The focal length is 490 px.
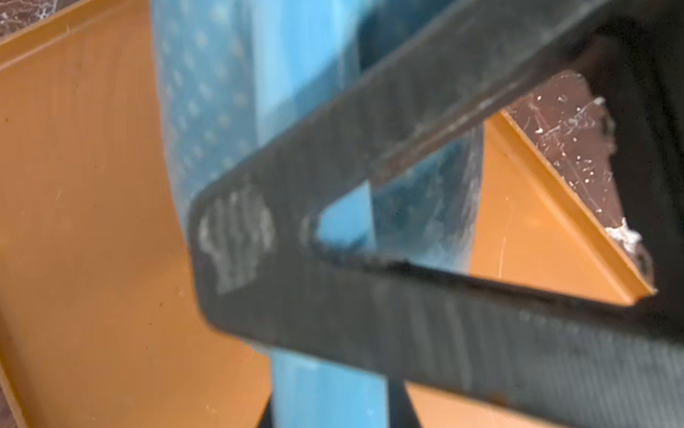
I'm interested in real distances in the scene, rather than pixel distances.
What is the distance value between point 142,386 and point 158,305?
0.033 meters

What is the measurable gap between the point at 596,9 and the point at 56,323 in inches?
10.13

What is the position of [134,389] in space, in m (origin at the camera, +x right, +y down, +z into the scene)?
(-0.094, 0.072, 0.235)

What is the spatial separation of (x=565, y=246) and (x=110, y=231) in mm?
238

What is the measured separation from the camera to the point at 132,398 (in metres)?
0.235

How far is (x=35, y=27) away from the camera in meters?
0.260

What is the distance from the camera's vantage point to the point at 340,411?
2.59 inches

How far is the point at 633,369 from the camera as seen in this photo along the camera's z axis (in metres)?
0.047

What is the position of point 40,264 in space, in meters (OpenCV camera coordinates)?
(-0.146, 0.021, 0.243)

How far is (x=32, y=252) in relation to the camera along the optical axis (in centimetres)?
24.4

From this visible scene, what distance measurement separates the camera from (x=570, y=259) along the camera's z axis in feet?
0.879

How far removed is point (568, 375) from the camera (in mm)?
49

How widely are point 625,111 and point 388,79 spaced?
3.9cm

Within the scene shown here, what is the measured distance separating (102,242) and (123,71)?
9.1 cm

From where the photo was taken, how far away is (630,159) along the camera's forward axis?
71 millimetres

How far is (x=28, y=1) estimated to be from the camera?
0.277 m

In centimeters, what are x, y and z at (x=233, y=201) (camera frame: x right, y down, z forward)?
(-1.3, -0.2, 6.0)

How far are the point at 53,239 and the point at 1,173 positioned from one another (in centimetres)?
4.5
